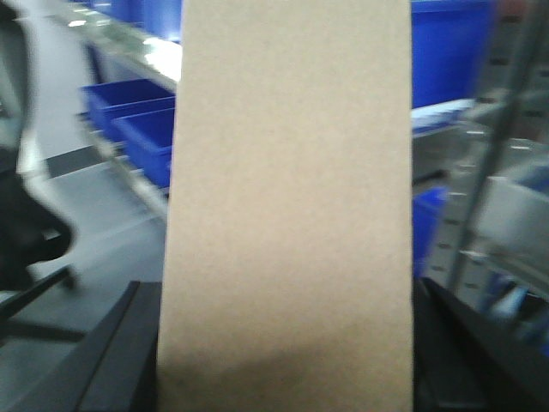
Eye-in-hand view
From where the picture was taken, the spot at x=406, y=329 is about 79 mm away.
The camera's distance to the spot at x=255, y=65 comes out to 84 mm.
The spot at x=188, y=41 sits 85 mm from the camera.
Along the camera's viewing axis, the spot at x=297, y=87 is 82 mm out.
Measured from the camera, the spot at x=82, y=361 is 68 mm away.
